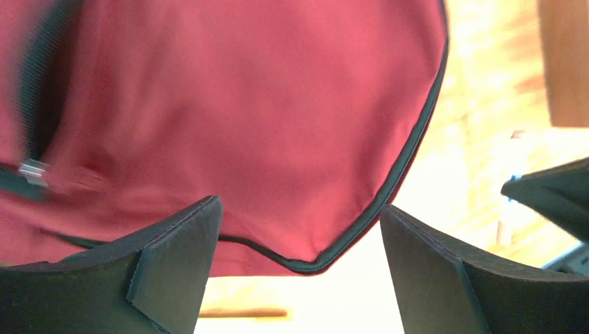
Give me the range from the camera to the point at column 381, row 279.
Its depth is about 34.2 cm.
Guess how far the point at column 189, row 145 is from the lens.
Estimated at 20.3 cm.
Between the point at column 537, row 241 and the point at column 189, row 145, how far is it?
I'd say 47.1 cm.
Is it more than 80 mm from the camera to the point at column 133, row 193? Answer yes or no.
Yes.
